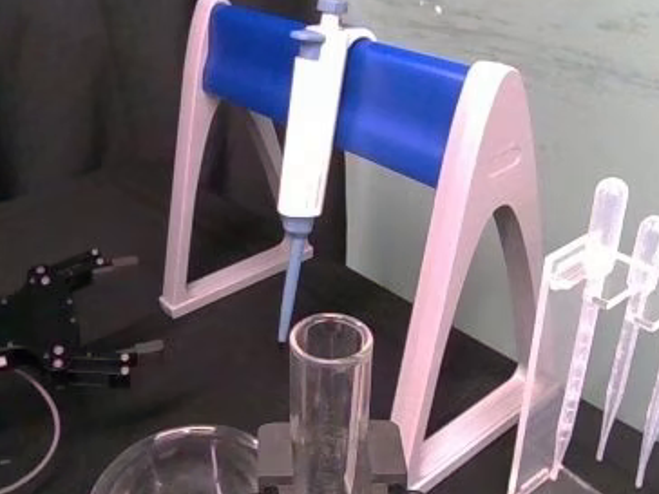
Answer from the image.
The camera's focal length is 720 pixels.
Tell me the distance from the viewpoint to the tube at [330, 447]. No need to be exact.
14 cm
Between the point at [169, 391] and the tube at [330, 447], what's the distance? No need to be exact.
45 cm
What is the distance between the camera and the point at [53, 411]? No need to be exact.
50 cm
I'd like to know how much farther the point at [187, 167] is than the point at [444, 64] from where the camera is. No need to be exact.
20 cm
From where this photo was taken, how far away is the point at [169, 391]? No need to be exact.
57 cm
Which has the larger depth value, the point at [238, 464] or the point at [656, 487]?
the point at [656, 487]
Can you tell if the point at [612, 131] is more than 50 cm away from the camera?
yes
